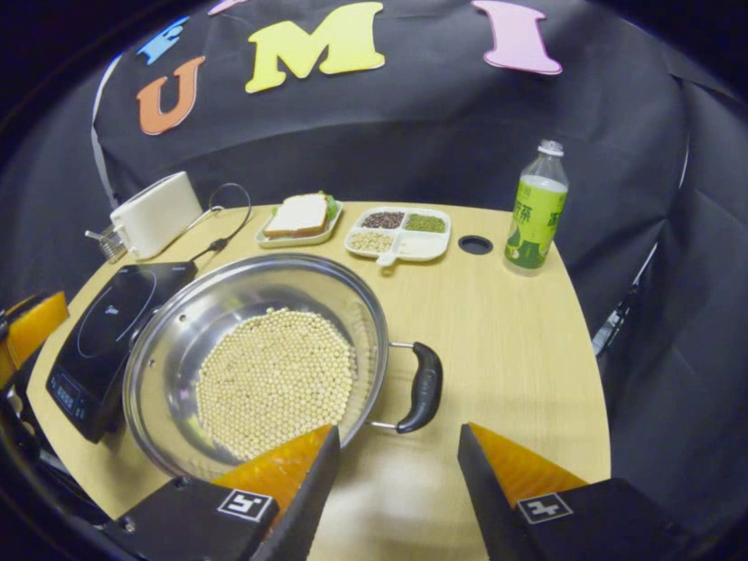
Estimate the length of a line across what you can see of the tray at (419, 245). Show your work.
Actual size ≈ 16.9 cm
Opposite edges: (346, 236), (450, 236)
Apparent size = 450 - 346 = 104 px
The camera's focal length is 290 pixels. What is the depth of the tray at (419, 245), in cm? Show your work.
Distance from the camera = focal length * actual size / apparent size = 290 * 16.9 / 104 = 47.1 cm
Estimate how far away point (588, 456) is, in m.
0.205
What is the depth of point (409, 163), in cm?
58.7
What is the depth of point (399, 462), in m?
0.223
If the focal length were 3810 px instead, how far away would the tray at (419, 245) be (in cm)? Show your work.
Distance from the camera = focal length * actual size / apparent size = 3810 * 16.9 / 104 = 619.1 cm
